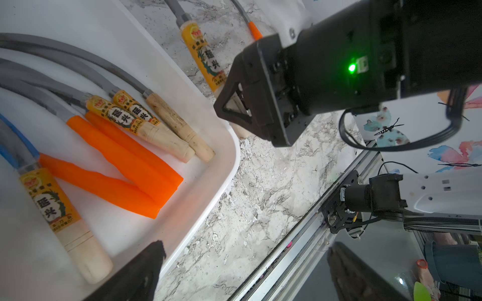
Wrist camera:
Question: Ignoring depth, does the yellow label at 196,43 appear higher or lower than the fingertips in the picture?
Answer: higher

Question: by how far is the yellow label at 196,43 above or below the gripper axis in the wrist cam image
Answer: up 10.4 centimetres

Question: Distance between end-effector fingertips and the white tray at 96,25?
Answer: about 35.1 centimetres

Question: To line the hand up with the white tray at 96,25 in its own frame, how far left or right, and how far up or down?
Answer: left 21.7 centimetres and up 13.3 centimetres

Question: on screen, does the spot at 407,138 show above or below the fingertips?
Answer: above

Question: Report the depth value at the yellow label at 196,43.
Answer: about 17.0 centimetres

